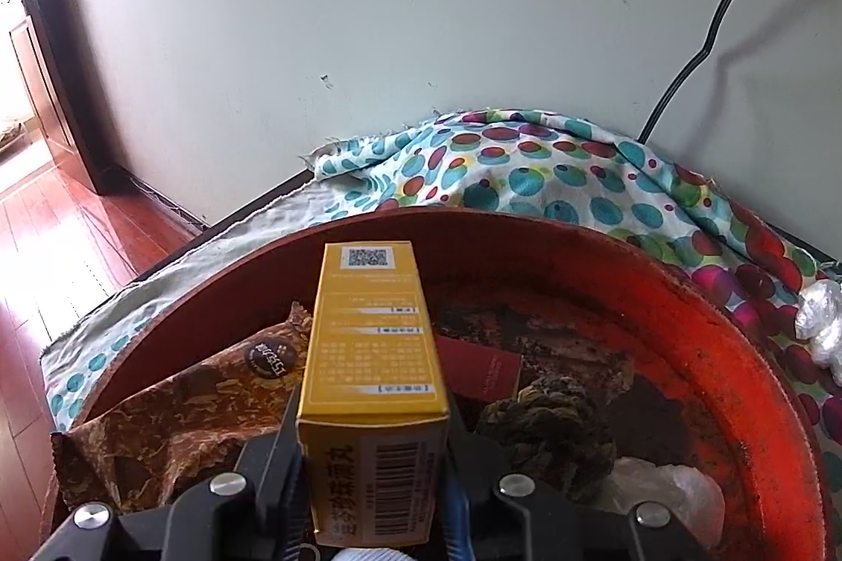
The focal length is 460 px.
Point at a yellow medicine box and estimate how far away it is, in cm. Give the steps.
Position in the image: (372, 418)
Edge pixels: (300, 394), (447, 394)
Apparent span = 447 − 300 = 147 px
Physical span ≈ 2.9 cm
Depth = focal length × physical span / apparent span = 460 × 2.9 / 147 = 9.1 cm
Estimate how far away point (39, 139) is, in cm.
254.5
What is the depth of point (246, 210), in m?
0.636
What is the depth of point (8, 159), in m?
2.411
